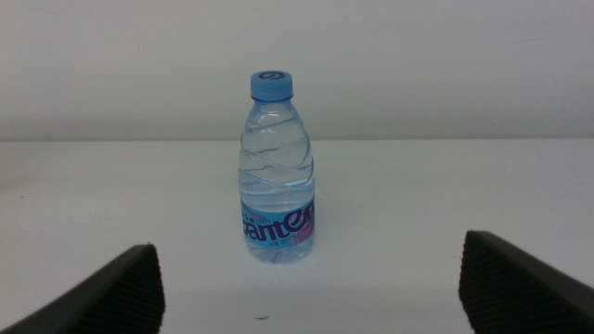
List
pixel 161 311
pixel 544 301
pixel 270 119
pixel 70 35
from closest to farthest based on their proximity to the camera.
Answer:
pixel 544 301 < pixel 161 311 < pixel 270 119 < pixel 70 35

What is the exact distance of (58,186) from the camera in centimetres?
49.1

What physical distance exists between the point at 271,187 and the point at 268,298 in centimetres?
9.1

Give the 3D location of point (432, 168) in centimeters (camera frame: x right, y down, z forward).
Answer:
(17.4, -0.1, 51.4)

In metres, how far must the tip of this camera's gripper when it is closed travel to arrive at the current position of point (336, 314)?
0.222

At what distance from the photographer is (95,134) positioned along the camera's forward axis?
0.633 metres

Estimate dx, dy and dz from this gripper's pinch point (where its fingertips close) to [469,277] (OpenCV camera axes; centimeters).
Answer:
(4.0, -0.3, -0.7)

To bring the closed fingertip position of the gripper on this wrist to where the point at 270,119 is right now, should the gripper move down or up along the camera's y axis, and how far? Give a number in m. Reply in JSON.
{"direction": "up", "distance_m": 0.068}

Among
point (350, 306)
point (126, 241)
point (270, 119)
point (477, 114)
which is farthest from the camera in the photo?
point (477, 114)

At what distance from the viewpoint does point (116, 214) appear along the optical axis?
0.439m

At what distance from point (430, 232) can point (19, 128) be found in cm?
59.6

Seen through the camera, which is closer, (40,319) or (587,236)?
(40,319)

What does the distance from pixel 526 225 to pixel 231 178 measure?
31.9 cm

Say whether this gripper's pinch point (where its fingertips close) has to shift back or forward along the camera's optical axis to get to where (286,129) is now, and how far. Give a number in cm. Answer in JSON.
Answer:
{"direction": "forward", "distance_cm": 18.6}

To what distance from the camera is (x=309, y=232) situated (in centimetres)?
35.8

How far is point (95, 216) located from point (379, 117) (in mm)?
395

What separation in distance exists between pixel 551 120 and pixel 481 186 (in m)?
0.228

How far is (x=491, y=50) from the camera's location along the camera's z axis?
1.847ft

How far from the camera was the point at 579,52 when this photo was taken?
1.838 feet

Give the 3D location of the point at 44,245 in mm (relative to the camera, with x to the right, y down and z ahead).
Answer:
(-232, 72, 397)

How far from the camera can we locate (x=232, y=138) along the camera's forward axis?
0.632 metres

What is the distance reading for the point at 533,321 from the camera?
82mm

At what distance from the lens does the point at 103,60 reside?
0.579 m

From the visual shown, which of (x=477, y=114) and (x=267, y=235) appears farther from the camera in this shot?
(x=477, y=114)

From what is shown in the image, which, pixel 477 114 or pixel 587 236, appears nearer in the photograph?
pixel 587 236

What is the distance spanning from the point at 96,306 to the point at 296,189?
0.239 metres

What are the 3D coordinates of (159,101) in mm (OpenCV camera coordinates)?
(-190, -98, 606)
